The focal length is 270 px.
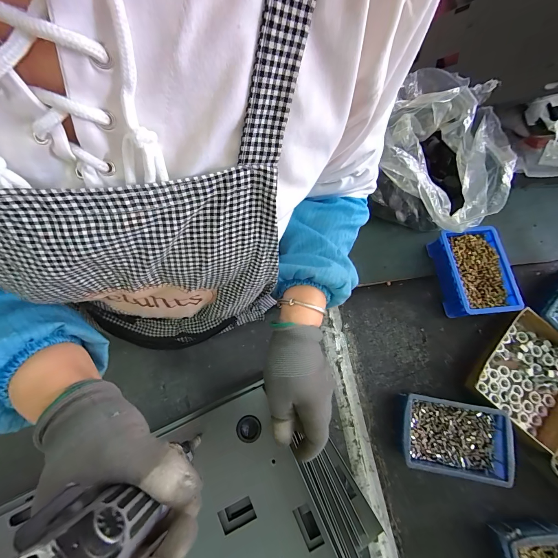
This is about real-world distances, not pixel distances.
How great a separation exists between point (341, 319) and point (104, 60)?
42.9 centimetres

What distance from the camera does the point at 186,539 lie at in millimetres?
171

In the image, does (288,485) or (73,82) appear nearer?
(73,82)

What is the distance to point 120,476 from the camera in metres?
0.16

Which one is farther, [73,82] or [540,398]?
[540,398]

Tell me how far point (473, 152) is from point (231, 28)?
0.48 metres

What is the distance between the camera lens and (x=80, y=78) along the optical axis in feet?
0.38

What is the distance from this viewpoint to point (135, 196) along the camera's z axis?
0.15 m

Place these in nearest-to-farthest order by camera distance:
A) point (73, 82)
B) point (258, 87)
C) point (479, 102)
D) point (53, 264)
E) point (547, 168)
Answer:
point (73, 82) < point (258, 87) < point (53, 264) < point (479, 102) < point (547, 168)

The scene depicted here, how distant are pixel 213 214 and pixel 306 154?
73mm

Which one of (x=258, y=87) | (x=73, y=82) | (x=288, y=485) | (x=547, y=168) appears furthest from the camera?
(x=547, y=168)

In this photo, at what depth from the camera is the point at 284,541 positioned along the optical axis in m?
0.31

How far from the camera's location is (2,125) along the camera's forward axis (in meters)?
0.13

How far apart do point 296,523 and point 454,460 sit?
0.24m

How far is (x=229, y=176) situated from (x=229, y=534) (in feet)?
1.27

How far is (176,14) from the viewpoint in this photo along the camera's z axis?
0.369 feet

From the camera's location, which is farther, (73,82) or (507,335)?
(507,335)

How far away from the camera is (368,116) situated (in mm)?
182

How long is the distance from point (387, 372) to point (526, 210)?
40.0 centimetres

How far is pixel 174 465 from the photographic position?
0.18 m

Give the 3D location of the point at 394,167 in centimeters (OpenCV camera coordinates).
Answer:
(18.0, -17.5, 42.5)

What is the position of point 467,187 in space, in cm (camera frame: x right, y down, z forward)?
(30.3, -14.6, 43.7)

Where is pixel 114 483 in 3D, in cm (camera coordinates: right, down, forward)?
(-9.8, 12.2, 16.2)
